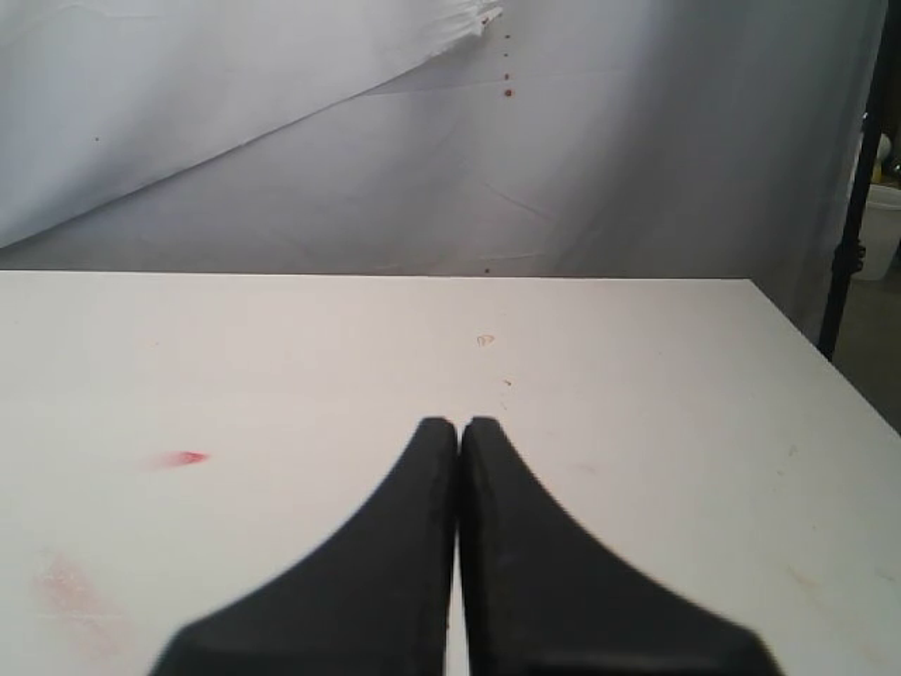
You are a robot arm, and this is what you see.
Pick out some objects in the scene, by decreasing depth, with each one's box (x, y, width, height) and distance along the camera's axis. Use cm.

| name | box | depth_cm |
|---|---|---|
| white plastic bucket | [855, 184, 46, 96] | 277.2 |
| black metal pole | [818, 0, 83, 359] | 97.2 |
| white plastic sheet | [0, 0, 496, 246] | 89.8 |

